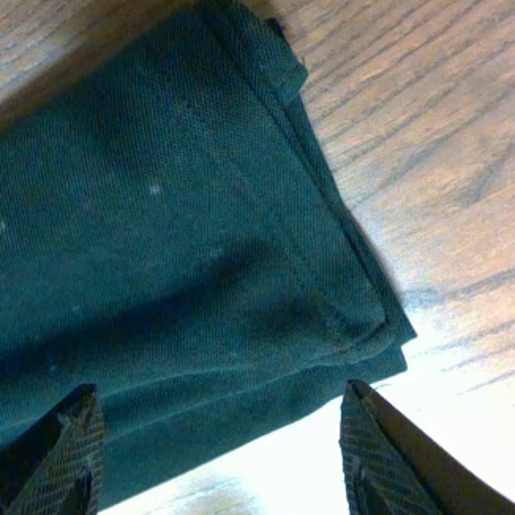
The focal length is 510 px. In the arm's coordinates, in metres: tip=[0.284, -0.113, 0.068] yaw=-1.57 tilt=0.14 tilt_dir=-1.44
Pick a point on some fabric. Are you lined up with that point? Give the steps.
Fabric: pixel (130, 255)
Going straight down, the gripper lands at: (186, 248)
Offset right in the picture ≈ -0.018 m
Offset up in the picture ≈ -0.002 m
Picture right, in the arm's axes = (cos(yaw), sin(yaw)) = (cos(-1.57), sin(-1.57)) = (0.001, -1.000)
Picture up, in the arm's axes = (-sin(yaw), cos(yaw)) = (1.000, 0.001)
Move = offset right × picture right + offset up × picture up = -0.018 × (0.001, -1.000) + (-0.002) × (1.000, 0.001) = (-0.002, 0.018) m
Goal = tip + move = (0.284, -0.113) + (-0.002, 0.018) = (0.282, -0.095) m
Distance to move = √((-0.002)² + 0.018²) = 0.018 m
Lined up (within 0.02 m)? 0.018 < 0.02, so yes
